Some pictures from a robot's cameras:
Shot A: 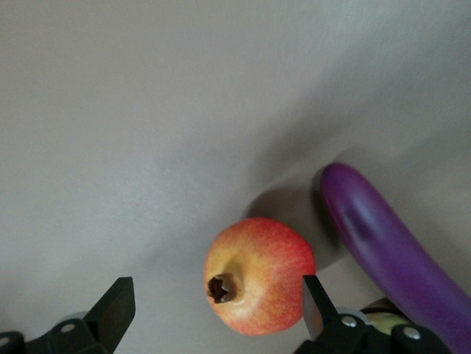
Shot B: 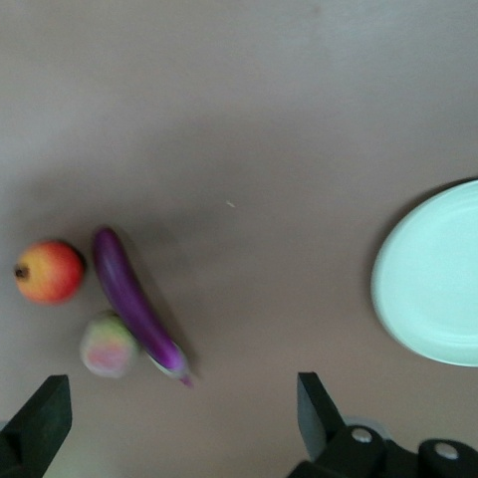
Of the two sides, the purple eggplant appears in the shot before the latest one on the right.
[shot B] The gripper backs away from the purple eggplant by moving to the right.
